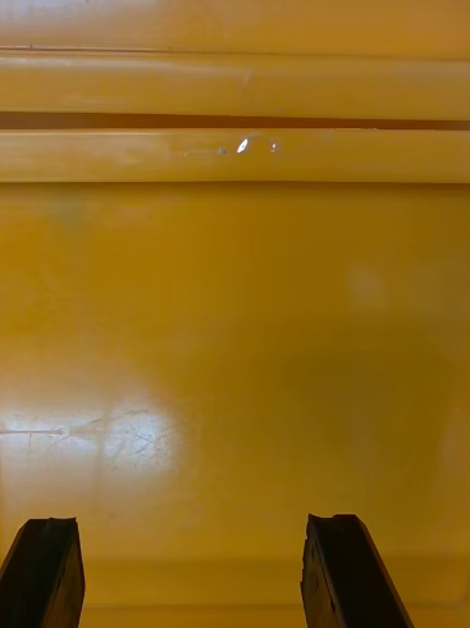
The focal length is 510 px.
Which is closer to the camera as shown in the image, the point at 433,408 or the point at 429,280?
the point at 429,280

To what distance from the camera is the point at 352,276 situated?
23.0 centimetres

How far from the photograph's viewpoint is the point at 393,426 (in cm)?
26.5

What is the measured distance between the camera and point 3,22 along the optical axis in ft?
0.576

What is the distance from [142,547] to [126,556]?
1.2cm

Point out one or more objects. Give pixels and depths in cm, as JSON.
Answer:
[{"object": "yellow bin", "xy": [222, 345], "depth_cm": 23.8}]

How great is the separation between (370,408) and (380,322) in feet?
0.156

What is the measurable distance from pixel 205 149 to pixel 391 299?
13.0 centimetres

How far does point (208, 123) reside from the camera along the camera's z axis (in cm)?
14.1

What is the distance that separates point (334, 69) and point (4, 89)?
0.092 meters

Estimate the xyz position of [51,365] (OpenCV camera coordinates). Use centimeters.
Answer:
(-8.7, 2.5, 23.5)

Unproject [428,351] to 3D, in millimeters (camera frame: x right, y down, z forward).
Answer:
(92, 18, 249)

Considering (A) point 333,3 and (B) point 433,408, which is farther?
(B) point 433,408

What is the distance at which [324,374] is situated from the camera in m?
0.249

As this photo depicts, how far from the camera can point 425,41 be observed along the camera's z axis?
193 mm

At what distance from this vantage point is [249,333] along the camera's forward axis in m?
0.237

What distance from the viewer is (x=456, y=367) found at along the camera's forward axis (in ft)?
0.833

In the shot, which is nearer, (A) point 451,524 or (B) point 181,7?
(B) point 181,7
